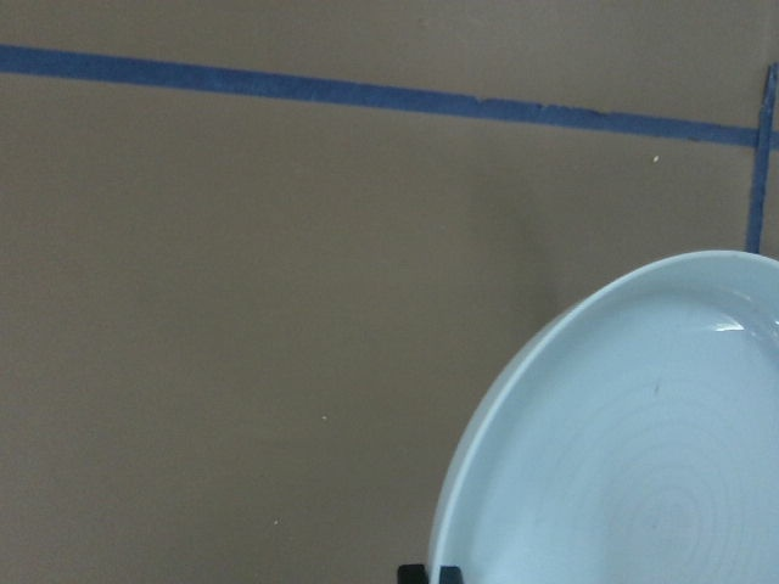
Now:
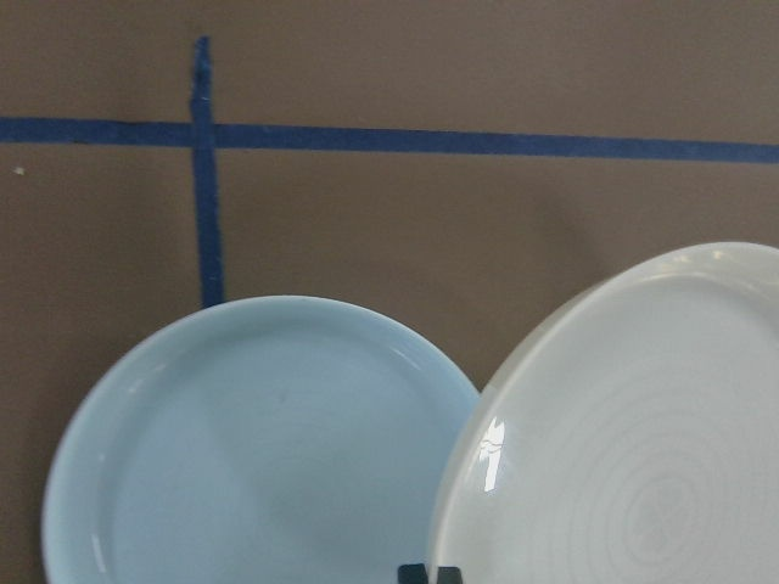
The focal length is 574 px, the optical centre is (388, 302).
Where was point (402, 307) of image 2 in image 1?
out of view
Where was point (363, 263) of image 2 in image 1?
out of view
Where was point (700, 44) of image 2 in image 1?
out of view
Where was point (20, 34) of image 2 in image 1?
[666, 50]
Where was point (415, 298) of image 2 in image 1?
out of view
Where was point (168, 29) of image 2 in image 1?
[755, 55]
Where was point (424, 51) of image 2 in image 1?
out of view
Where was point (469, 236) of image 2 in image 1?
out of view
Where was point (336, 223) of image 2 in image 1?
out of view
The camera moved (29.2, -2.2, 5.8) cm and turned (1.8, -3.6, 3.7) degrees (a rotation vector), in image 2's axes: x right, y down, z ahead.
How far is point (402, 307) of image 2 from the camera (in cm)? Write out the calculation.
Match in image 1: out of view, so can't triangulate
Estimated depth ≈ 25.7 cm
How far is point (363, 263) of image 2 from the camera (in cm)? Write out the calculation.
Match in image 1: out of view, so can't triangulate
Estimated depth ≈ 25.5 cm
